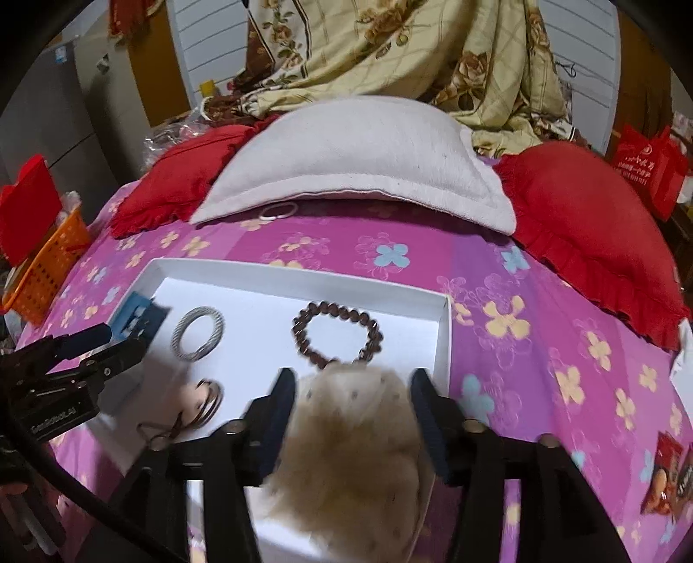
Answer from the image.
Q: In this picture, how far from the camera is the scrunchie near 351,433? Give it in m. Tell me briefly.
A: The scrunchie near 351,433 appears at a camera distance of 0.141 m.
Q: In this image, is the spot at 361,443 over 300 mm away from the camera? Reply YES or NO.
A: NO
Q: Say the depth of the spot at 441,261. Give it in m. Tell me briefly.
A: The spot at 441,261 is at a depth of 0.255 m.
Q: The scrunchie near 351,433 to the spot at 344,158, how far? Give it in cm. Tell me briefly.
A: As the crow flies, the scrunchie near 351,433 to the spot at 344,158 is 26.4 cm.
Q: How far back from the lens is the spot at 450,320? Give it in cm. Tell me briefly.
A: From the lens, the spot at 450,320 is about 17.5 cm away.
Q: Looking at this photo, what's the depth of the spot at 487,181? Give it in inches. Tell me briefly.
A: Looking through the camera, the spot at 487,181 is about 9.8 in away.
